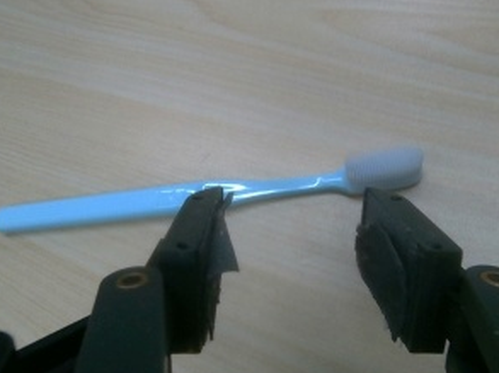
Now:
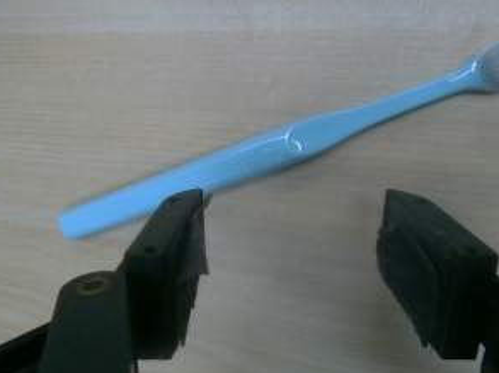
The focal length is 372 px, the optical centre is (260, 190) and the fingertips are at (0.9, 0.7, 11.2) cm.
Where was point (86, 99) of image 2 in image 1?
[71, 130]
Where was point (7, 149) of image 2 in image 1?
out of view
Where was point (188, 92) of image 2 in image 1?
[144, 144]
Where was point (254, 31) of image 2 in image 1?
[204, 117]
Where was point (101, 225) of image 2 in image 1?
[30, 226]
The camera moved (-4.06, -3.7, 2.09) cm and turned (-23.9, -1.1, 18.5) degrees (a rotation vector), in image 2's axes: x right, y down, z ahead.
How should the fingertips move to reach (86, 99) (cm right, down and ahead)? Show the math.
Same point in image 1: (71, 130)
Lens distortion: small
Without the rotation = (71, 130) rotated by (23.9, 1.1, -18.5) degrees = (19, 29)
Disparity in y = 29 - 99 = -70 px
Pixels from centre = 29 - 190 = -161 px
Depth = (focal length * move down - pixels from centre * move ahead) / disparity = (372 * (-3.7) - (-161) * 2.09) / (-70) = (-1376.4 - (-336.49)) / (-70) = -1039.91 / (-70) = 14.9 cm
Right of the camera = (x - centre x) * depth / focal length = (86 - 260) * 14.9 / 372 = -7.0 cm
Down from the camera = (y - centre y) * depth / focal length = (99 - 190) * 14.9 / 372 = -3.6 cm
Offset = (right, down, depth) - fingertips = (-7.0, -3.6, 14.9) - (0.9, 0.7, 11.2) = (-7.9, -4.3, 3.7) cm
Between the fingers? no
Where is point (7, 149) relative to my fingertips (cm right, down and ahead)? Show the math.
Same point in image 1: out of view, so can't triangulate
Estimated depth ~ 16.9 cm
Right of the camera = (x - centre x) * depth / focal length = (7 - 260) * 16.9 / 372 = -11.5 cm
Down from the camera = (y - centre y) * depth / focal length = (149 - 190) * 16.9 / 372 = -1.9 cm
Offset = (right, down, depth) - fingertips = (-11.5, -1.9, 16.9) - (0.9, 0.7, 11.2) = (-12.4, -2.6, 5.7) cm
Between the fingers? no
